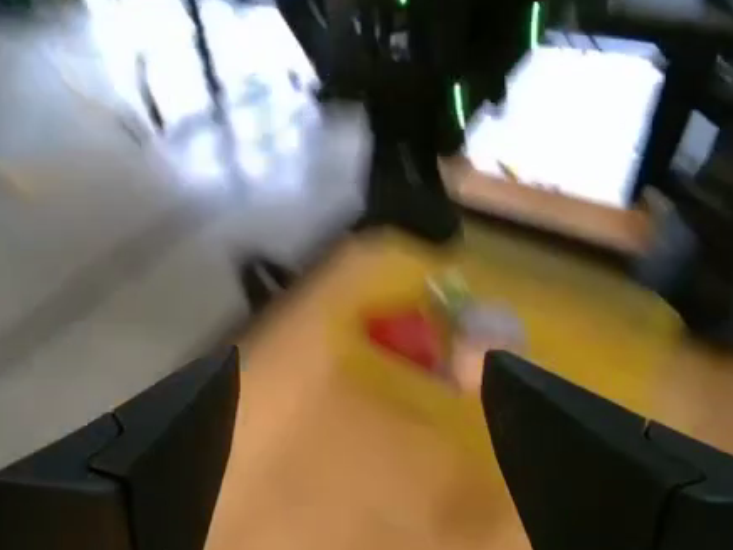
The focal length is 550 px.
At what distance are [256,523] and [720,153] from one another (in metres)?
0.479

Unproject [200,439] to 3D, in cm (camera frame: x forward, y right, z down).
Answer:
(8.0, -2.5, 2.5)

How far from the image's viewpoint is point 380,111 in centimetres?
34.0

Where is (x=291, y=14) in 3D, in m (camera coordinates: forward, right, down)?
(2.560, -0.361, -1.242)

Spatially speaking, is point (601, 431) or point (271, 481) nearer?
point (601, 431)

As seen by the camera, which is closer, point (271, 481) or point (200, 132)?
point (271, 481)

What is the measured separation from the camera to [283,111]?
288.9cm

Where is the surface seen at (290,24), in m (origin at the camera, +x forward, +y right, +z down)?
(2.619, -0.377, -1.221)

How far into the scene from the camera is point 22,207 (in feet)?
7.575

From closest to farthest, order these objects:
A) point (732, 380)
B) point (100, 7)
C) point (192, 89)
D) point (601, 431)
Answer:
point (601, 431) → point (732, 380) → point (192, 89) → point (100, 7)

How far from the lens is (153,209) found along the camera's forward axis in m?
2.256

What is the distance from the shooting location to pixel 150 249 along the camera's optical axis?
2.044 meters

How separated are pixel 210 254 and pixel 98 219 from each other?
0.624 m

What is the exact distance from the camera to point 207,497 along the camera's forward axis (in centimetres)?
8.4

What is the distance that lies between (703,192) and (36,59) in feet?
14.452

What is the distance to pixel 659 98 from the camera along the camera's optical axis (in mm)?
847

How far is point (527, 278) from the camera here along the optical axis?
588mm

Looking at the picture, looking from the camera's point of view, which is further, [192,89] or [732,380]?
[192,89]

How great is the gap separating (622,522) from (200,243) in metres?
2.107

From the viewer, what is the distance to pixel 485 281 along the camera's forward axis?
607 mm

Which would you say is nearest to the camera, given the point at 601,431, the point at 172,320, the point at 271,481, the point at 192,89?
the point at 601,431

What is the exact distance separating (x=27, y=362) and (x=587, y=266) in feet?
5.571

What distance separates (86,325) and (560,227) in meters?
1.611
